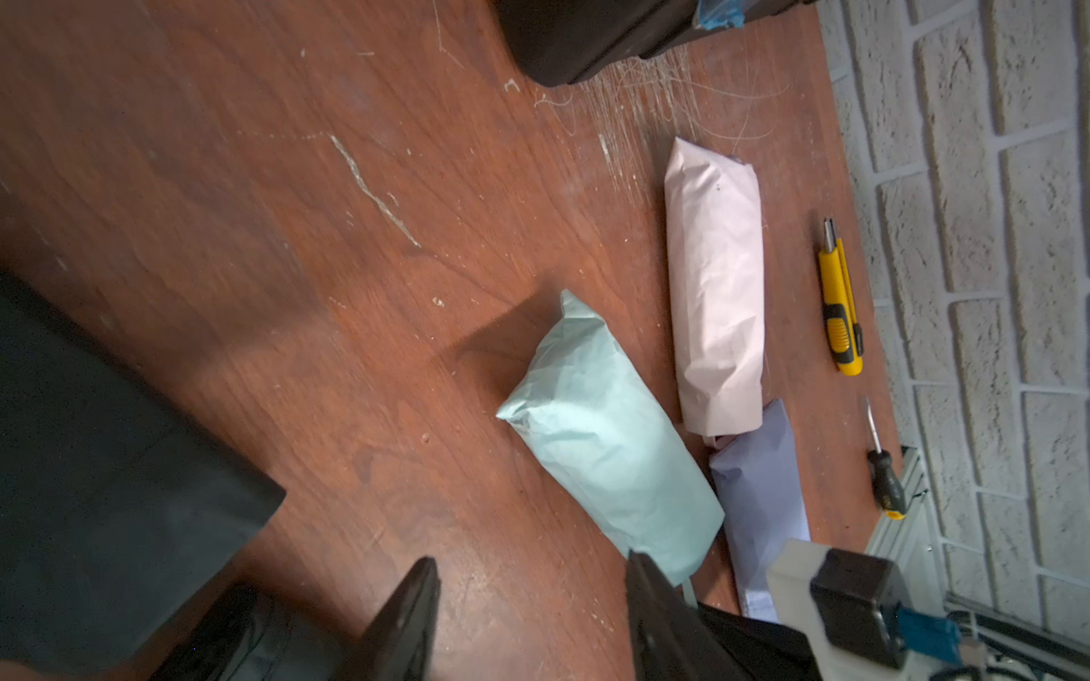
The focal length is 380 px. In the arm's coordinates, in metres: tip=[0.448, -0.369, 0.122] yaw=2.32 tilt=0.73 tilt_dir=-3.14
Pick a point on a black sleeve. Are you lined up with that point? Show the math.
Black sleeve: at (117, 471)
Where the gripper would land if lowered vertically: (428, 474)
Error right in the image ≈ -0.095 m
Error up in the image ≈ 0.020 m
Image right, in the arm's axes = (cos(yaw), sin(yaw)) = (cos(2.32), sin(2.32)) = (-0.681, 0.732)
Image up, in the arm's axes = (-sin(yaw), cos(yaw)) = (-0.732, -0.681)
Move = error right × image right + error up × image up = -0.095 × (-0.681, 0.732) + 0.020 × (-0.732, -0.681) = (0.050, -0.083) m
Goal = tip + move = (0.448, -0.369) + (0.050, -0.083) = (0.498, -0.452) m
Length of the move = √(0.050² + (-0.083)²) = 0.097 m
Lined up (within 0.02 m)? 0.097 ≥ 0.02, so no
